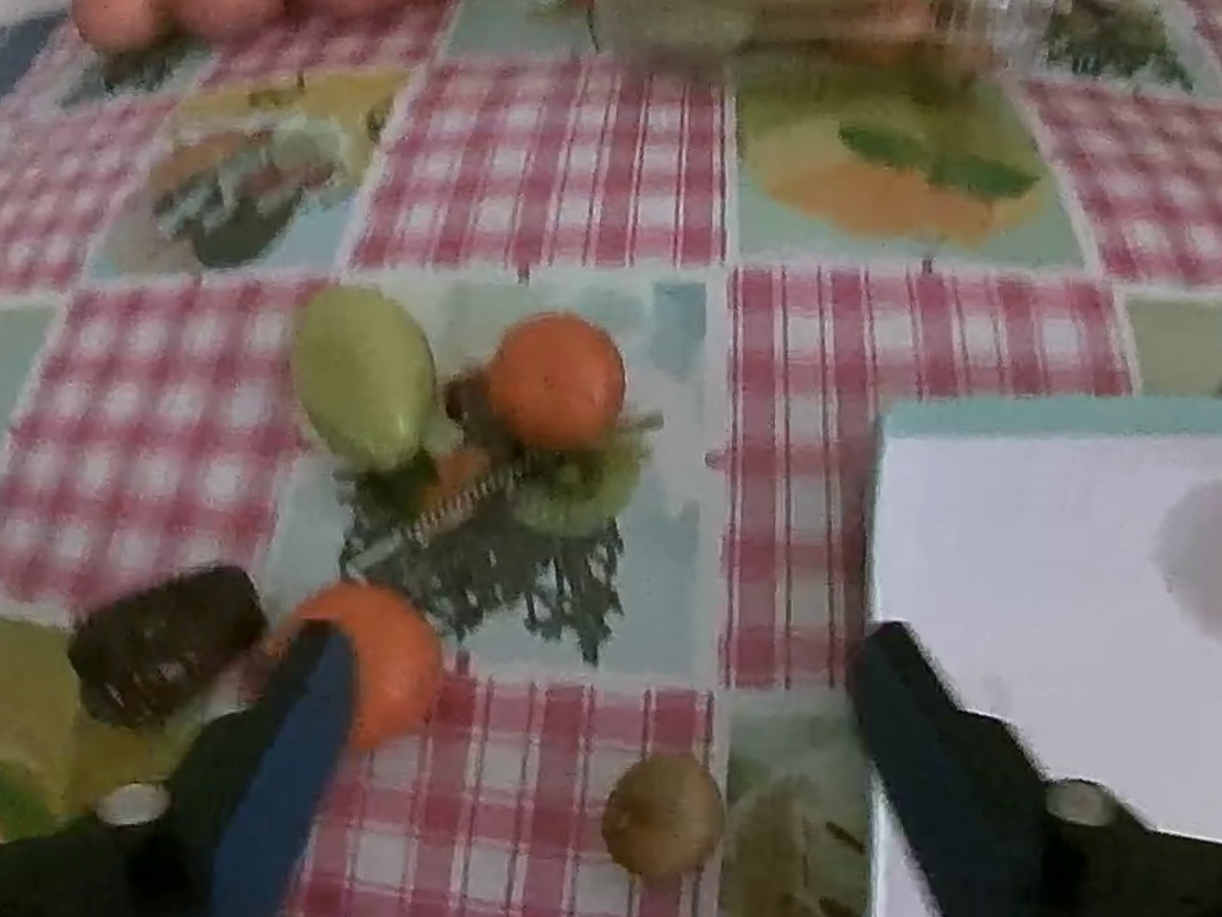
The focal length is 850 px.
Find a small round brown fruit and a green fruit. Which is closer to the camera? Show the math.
Small round brown fruit: pixel (667, 809), depth ~ 16.0 cm
Green fruit: pixel (365, 382), depth ~ 21.5 cm
Compare the depths: 16.0 < 21.5
Closer: small round brown fruit
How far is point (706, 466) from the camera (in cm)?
22.7
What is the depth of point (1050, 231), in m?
0.249
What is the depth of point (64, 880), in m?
0.060
